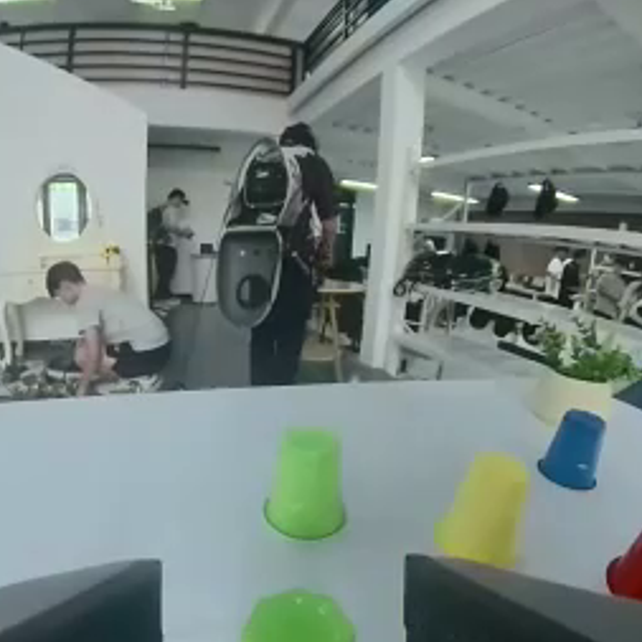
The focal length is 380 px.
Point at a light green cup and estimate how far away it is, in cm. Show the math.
Position in the image: (305, 496)
Edges: (275, 484), (341, 484)
Apparent size = 341 - 275 = 66 px
True size ≈ 5.3 cm
Distance = focal length · true size / apparent size = 380 · 5.3 / 66 = 30.5 cm
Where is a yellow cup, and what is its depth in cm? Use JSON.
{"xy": [480, 526], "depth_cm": 26.9}
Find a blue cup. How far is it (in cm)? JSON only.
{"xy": [577, 445], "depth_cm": 36.6}
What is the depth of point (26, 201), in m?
2.77
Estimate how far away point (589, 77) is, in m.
2.26
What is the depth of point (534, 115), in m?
3.40
